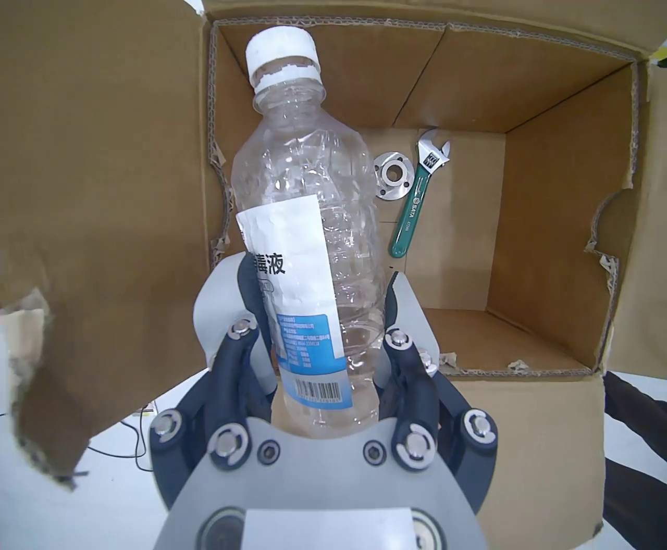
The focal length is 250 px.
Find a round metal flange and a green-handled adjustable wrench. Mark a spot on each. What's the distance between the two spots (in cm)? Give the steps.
Round metal flange: at (395, 175), depth ~ 29.9 cm
Green-handled adjustable wrench: at (419, 192), depth ~ 29.4 cm
Difference across the image ~ 3.4 cm
Depth difference = 29.9 - 29.4 = 0.5 cm
Straight-line distance = sqrt(difference across the image**2 + depth difference**2) = sqrt(3.4**2 + 0.5**2) = 3.4 cm
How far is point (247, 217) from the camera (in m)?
0.098
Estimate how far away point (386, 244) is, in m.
0.323
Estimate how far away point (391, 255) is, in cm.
32.0
